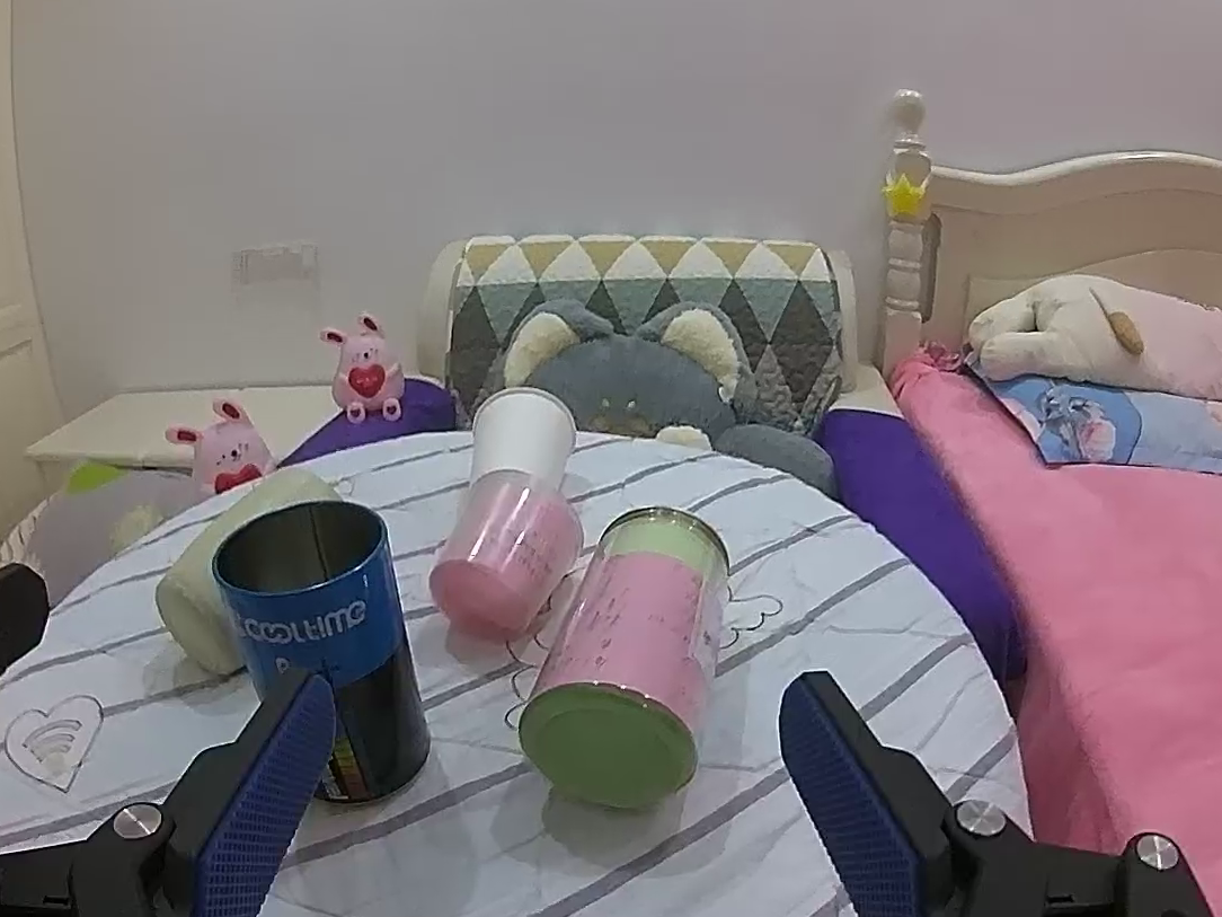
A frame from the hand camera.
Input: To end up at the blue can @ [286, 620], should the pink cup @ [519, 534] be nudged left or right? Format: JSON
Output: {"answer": "left"}
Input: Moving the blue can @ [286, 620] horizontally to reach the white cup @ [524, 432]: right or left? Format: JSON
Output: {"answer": "right"}
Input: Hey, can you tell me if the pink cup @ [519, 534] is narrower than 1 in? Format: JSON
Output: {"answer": false}
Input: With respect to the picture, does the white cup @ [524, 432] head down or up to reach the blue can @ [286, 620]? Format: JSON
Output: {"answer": "down"}
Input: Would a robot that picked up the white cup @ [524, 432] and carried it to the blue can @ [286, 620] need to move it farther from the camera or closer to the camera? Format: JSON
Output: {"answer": "closer"}
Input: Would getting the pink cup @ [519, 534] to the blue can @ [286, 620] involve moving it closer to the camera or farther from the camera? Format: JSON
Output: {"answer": "closer"}
